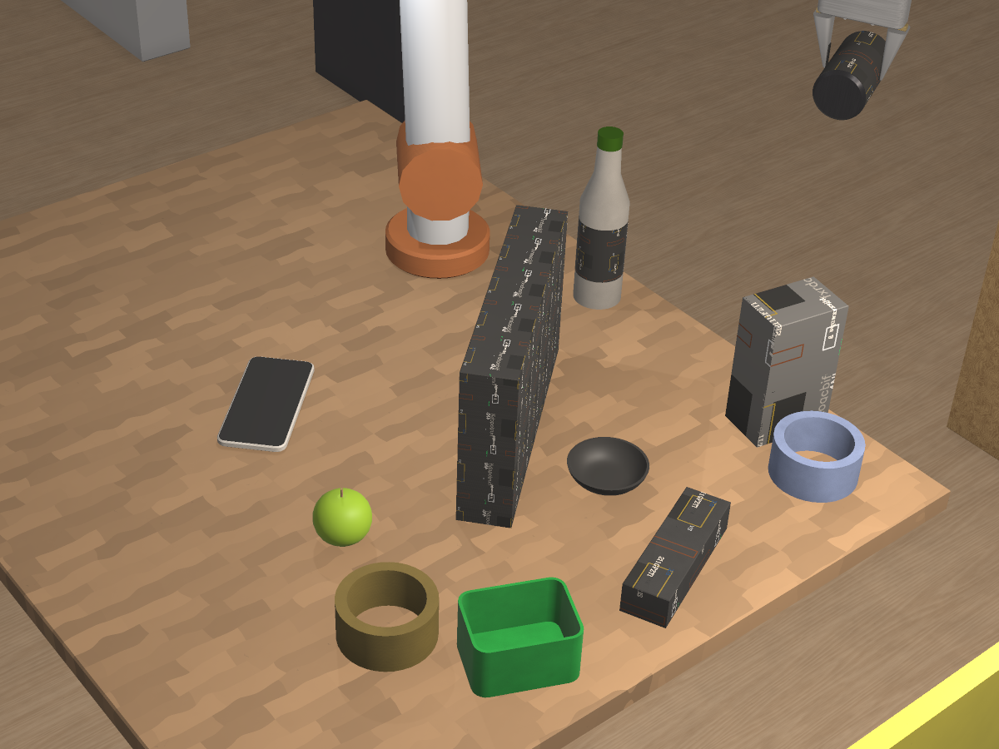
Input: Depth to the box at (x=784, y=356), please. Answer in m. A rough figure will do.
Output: The camera is 1.8 meters from the box at (x=784, y=356).
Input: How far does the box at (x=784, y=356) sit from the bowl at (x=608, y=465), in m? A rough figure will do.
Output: Roughly 0.2 meters in a straight line.
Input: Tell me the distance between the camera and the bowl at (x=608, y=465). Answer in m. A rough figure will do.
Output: Looks like 1.8 meters.
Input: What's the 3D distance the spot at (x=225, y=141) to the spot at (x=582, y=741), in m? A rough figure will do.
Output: My estimate is 2.0 meters.
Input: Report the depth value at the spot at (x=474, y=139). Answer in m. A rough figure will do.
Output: 2.1 meters or so.
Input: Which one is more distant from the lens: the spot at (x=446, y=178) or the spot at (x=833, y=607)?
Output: The spot at (x=833, y=607) is further.
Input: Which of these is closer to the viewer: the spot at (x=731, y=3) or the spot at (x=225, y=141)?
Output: The spot at (x=225, y=141) sits closer.
